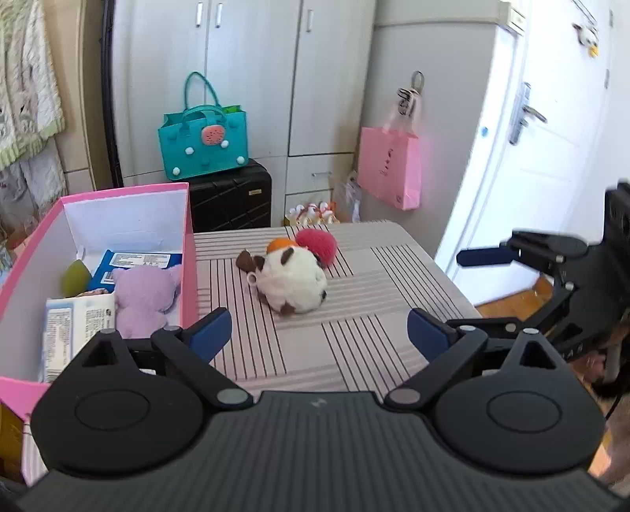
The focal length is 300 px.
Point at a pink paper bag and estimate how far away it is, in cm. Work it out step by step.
Pixel: (390, 173)
Endpoints: (387, 203), (391, 129)
Apparent size = √((391 - 387)² + (203 - 129)²) = 74 px
Physical size ≈ 27.6 cm
Depth = focal length × physical size / apparent size = 300 × 27.6 / 74 = 111.9 cm
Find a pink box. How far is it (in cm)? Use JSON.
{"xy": [147, 217], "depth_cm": 35.9}
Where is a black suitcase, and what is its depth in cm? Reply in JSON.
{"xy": [235, 198], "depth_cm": 98.0}
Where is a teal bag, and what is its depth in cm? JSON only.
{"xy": [204, 139], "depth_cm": 84.4}
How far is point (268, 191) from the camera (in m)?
1.040
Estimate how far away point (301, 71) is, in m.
1.033
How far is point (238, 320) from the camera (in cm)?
32.5
